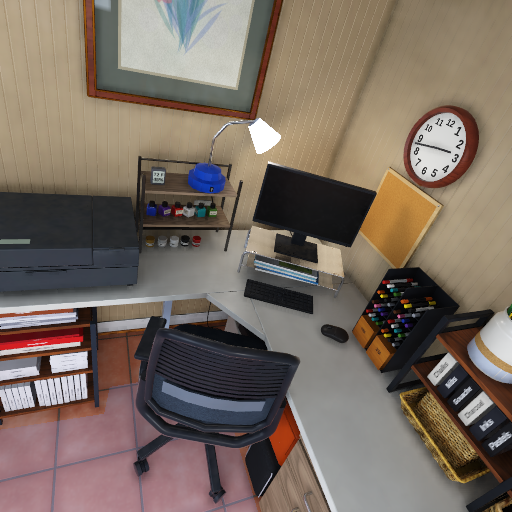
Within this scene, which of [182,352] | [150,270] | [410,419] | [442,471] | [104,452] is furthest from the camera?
[104,452]

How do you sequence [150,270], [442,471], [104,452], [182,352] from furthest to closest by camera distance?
1. [104,452]
2. [150,270]
3. [442,471]
4. [182,352]

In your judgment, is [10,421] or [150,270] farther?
[10,421]

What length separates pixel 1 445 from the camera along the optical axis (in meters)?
1.47

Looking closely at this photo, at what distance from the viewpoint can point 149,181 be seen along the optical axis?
1.40 meters

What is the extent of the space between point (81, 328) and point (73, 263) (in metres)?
0.37

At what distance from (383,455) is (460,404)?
26.9 cm

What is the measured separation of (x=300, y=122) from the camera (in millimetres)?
1625

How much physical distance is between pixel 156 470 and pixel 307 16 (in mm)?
1990

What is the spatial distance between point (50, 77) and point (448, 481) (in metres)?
1.81

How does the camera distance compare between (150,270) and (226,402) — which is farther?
(150,270)

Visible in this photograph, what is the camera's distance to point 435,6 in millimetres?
1264

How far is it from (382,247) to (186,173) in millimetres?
935

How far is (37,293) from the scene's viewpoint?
120.7 cm

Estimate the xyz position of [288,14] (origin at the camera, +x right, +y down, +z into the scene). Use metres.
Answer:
(0.124, -0.920, 1.326)

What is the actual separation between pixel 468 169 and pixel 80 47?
137.0cm

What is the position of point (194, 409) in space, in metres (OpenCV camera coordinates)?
(-0.211, 0.527, 1.196)

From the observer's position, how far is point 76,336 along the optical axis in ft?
4.52

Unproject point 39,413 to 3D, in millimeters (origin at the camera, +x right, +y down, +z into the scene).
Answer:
(-999, 727, 1608)

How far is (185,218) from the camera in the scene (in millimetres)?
1531

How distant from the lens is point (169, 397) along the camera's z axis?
1.19 metres

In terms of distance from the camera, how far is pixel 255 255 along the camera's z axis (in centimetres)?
154.3

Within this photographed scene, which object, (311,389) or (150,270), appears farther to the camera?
(150,270)
